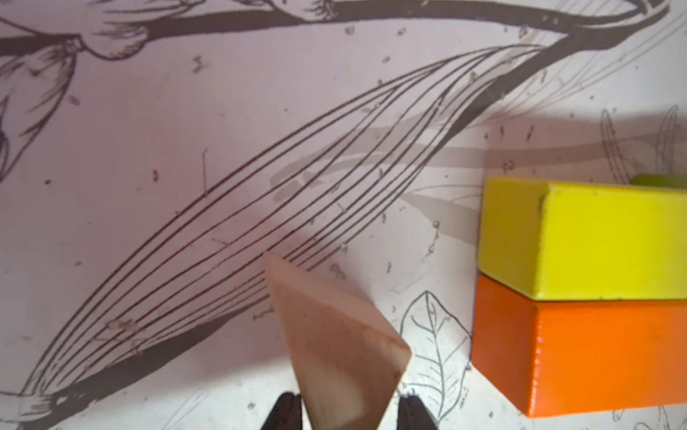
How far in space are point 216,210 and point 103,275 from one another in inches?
1.33

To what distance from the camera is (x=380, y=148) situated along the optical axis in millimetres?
119

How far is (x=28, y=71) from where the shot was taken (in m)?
0.099

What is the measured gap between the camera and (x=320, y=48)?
11.2cm

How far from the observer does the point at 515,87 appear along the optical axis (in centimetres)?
12.5

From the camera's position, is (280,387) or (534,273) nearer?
(534,273)

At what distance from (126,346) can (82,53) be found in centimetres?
7.5

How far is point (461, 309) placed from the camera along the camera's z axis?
131 millimetres

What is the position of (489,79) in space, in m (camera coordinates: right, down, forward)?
(0.048, -0.042, 0.123)

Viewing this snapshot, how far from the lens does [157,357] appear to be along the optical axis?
11.4 cm

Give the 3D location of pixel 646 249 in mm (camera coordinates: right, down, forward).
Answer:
(85, 9, 106)

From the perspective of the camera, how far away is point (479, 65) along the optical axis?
0.400 feet

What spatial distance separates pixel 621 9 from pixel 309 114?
11.5cm

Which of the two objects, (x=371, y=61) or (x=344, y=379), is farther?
(x=371, y=61)

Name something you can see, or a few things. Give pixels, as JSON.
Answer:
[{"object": "tan triangle", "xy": [337, 366]}]

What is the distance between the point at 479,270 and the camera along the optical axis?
0.130 meters

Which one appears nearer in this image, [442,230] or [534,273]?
[534,273]
